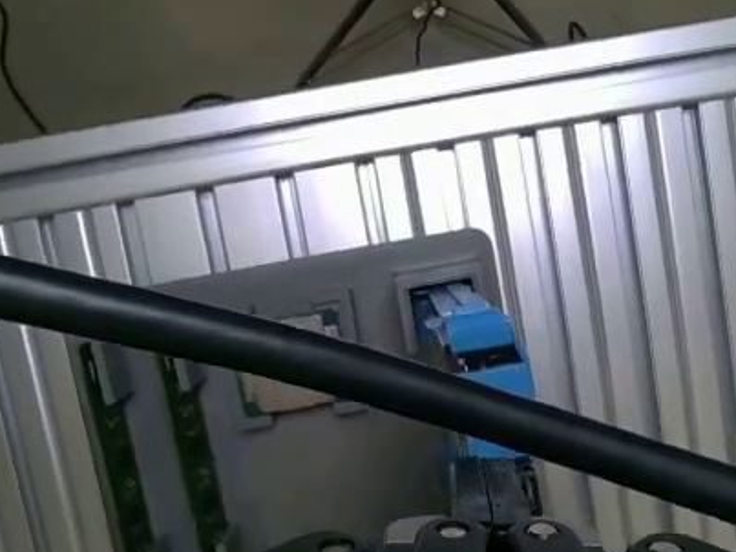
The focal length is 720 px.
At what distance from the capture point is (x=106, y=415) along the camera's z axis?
0.339 m

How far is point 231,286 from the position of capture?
35.1 cm

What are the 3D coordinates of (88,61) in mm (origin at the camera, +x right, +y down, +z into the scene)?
(-451, -347, 1207)

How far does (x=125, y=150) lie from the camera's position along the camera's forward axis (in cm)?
35.6

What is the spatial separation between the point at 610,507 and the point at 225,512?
0.635 feet

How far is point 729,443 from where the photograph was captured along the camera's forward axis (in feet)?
1.139

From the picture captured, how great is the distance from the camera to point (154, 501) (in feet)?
1.179

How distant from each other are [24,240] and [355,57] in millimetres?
804

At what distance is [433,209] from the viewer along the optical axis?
1.146 feet

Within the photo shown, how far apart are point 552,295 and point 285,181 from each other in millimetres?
142

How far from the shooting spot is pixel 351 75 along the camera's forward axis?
1.098 meters

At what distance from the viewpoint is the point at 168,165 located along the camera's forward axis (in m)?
0.357

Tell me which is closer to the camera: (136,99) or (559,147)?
(559,147)

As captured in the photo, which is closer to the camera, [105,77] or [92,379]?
[92,379]

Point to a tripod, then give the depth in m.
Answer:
(364,2), 0.993 m

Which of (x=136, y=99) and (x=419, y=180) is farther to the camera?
(x=136, y=99)

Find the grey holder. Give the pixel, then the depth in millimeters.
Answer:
[318, 450], 353 millimeters

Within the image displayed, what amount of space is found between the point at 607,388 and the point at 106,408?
9.45 inches

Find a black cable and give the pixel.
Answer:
(209,331)

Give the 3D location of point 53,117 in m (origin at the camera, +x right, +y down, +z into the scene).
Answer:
(-0.508, -0.256, 1.212)
